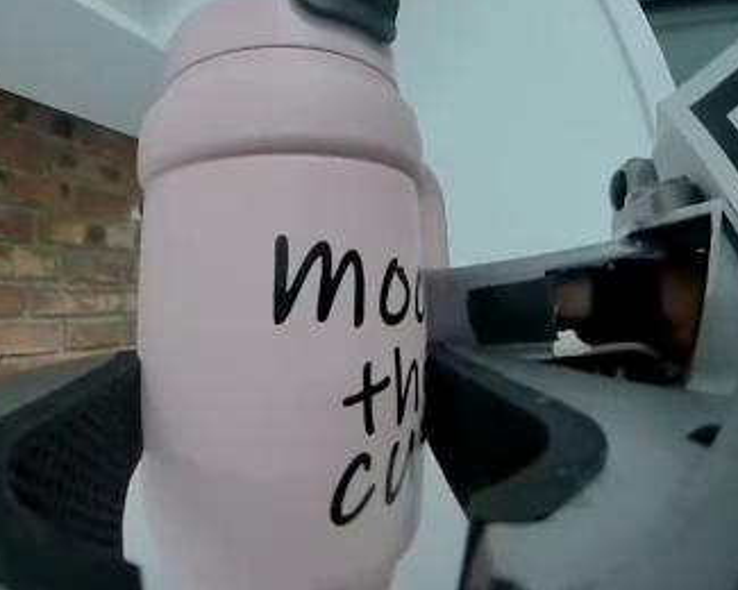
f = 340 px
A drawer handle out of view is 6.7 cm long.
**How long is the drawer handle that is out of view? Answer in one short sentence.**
The drawer handle is 6.7 cm long.

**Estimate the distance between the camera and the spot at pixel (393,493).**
8.6 cm

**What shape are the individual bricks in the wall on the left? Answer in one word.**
Rectangular

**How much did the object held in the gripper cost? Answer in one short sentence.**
The photo doesn't show its price, so I can't tell.

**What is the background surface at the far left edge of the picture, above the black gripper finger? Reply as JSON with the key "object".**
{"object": "brick wall"}

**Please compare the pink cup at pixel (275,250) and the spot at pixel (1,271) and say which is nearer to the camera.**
the pink cup at pixel (275,250)

